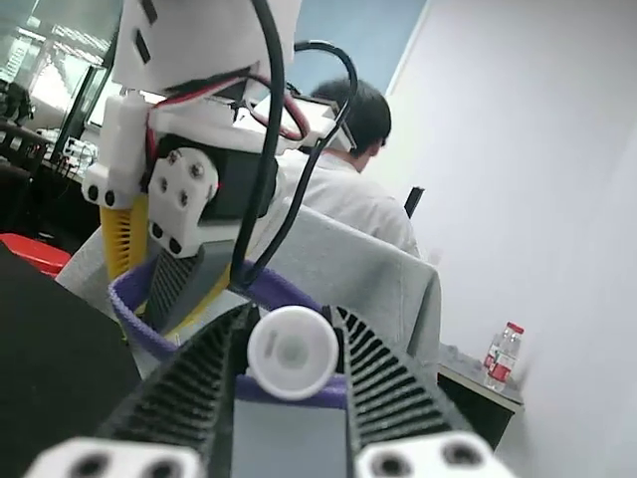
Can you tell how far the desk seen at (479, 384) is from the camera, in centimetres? 151.5 centimetres
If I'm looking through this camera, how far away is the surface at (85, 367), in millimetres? 402 millimetres
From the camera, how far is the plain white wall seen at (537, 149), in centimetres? 203.6 centimetres
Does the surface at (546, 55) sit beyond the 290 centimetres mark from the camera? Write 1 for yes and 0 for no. 0
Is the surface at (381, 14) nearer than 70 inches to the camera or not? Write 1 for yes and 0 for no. 0
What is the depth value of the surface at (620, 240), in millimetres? 1700 millimetres
